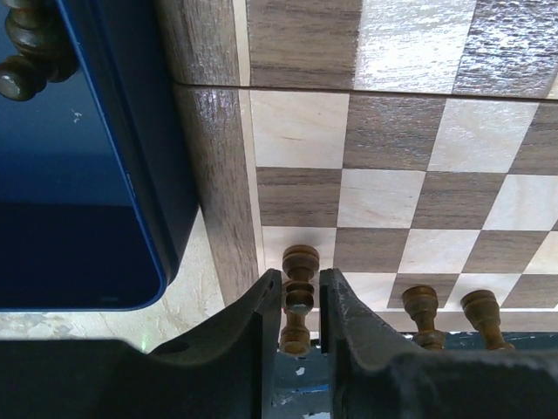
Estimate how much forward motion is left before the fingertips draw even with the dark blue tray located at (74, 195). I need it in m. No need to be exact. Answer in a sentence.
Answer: The remaining forward travel before the fingers are even with the dark blue tray located at (74, 195) is 0.04m.
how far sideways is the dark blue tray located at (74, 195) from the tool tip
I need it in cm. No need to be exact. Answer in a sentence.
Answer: The side offset from the fingertips to the dark blue tray located at (74, 195) works out to 11cm left.
